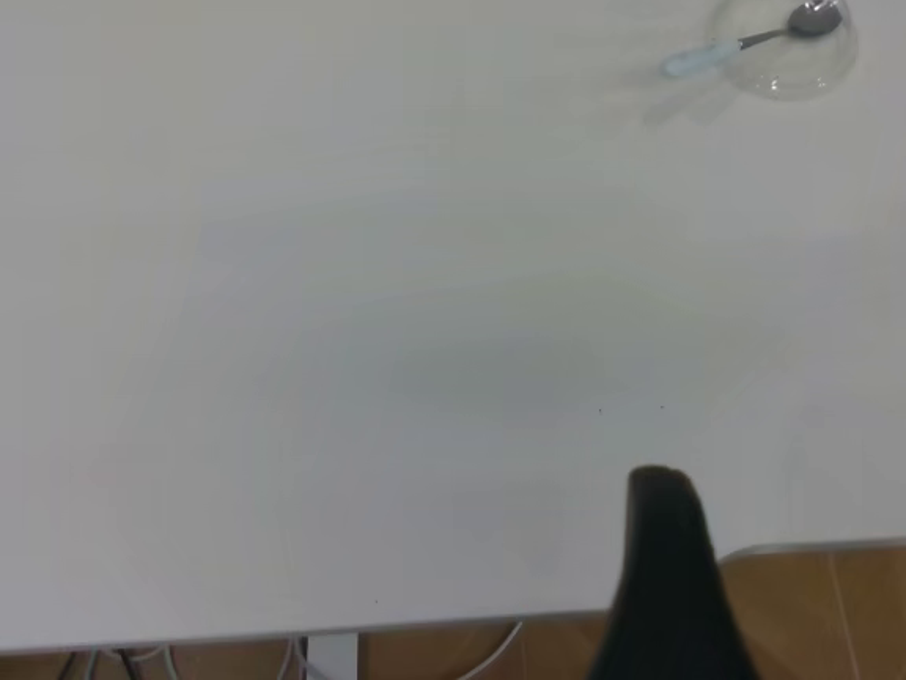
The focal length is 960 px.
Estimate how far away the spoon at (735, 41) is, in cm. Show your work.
Physical size ≈ 11.5 cm
Edge pixels: (664, 62), (839, 11)
Apparent size = sqrt((839 - 664)^2 + (62 - 11)^2) = 182 px
Depth = focal length * physical size / apparent size = 960 * 11.5 / 182 = 60.7 cm
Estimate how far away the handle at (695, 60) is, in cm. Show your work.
Physical size ≈ 4.8 cm
Edge pixels: (664, 69), (740, 48)
Apparent size = sqrt((740 - 664)^2 + (69 - 48)^2) = 79 px
Depth = focal length * physical size / apparent size = 960 * 4.8 / 79 = 58.3 cm
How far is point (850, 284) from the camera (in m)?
0.521
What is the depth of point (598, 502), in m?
0.468
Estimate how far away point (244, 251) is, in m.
0.526
